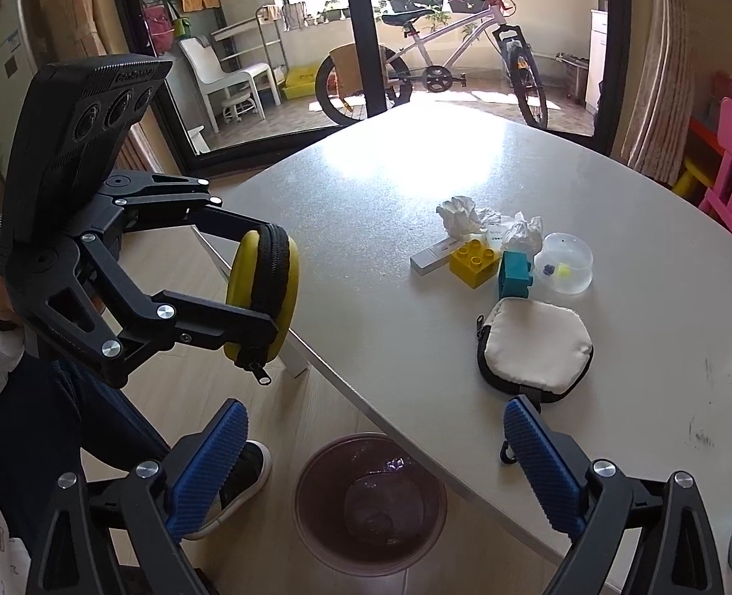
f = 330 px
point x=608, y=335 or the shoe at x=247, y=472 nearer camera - point x=608, y=335
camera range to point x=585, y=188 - 0.341 m
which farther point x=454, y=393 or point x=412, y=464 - point x=412, y=464
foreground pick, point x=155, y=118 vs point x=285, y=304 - point x=285, y=304
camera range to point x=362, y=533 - 0.479 m
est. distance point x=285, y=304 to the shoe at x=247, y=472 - 0.578 m
